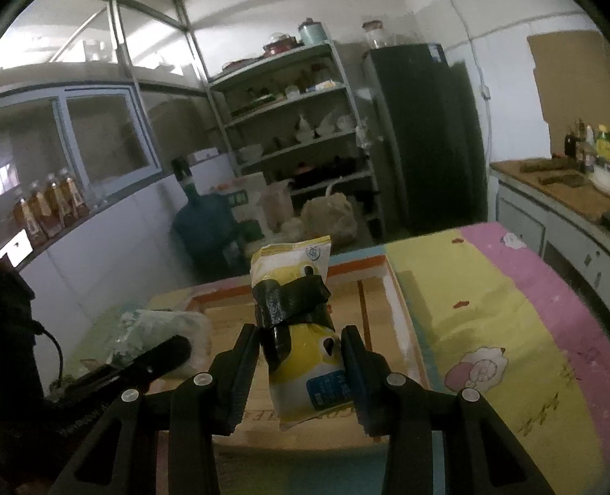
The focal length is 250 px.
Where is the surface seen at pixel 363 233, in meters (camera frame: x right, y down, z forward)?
(0.253, -0.060, 1.077)

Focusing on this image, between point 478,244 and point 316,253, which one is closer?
point 316,253

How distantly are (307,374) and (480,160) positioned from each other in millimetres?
2090

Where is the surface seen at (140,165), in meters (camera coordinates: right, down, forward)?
(-0.795, -0.415, 0.995)

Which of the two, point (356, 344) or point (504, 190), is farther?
point (504, 190)

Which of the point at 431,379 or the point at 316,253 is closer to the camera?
the point at 316,253

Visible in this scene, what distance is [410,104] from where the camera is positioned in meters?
1.383

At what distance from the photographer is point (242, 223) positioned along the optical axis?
1.279 meters

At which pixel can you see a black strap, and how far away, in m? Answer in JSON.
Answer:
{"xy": [294, 302], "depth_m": 0.111}

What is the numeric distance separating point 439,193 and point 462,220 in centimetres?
33.0

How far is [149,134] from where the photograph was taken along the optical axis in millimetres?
1040

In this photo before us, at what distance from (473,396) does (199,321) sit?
172 mm

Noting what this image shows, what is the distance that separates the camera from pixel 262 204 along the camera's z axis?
1370 mm

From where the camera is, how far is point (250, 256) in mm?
1036

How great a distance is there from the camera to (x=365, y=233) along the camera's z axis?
107.7cm

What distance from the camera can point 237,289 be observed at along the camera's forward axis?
1.174ft

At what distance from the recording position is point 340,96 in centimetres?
177.5

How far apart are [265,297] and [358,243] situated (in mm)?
947
